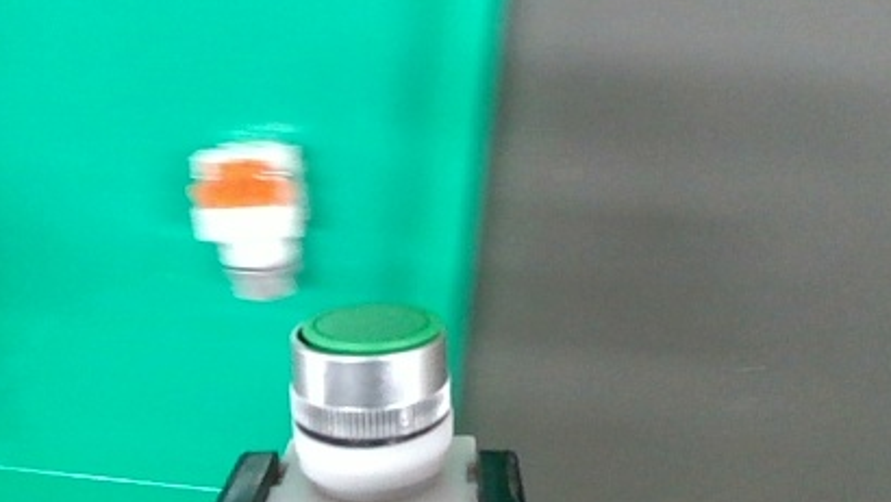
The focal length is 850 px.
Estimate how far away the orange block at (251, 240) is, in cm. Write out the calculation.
Real span ≈ 6.6 cm
Endpoints: (244, 143), (256, 299)
Apparent span = sqrt((256 - 244)^2 + (299 - 143)^2) = 156 px
Depth = focal length * real span / apparent span = 850 * 6.6 / 156 = 36.0 cm
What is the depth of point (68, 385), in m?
0.405
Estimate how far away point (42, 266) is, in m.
0.382
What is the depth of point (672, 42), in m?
0.341
